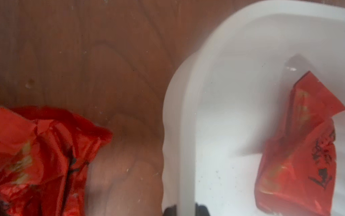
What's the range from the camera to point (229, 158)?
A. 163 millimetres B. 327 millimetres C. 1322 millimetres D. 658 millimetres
A
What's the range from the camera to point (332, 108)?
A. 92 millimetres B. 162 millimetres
B
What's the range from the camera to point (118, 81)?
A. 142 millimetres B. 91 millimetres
A
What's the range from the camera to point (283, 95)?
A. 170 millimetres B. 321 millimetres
A
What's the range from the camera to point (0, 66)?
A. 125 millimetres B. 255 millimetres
A
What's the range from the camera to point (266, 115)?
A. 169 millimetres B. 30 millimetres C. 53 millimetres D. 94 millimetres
A
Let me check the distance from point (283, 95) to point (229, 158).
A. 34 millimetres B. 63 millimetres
B
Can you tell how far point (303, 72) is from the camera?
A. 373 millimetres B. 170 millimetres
B
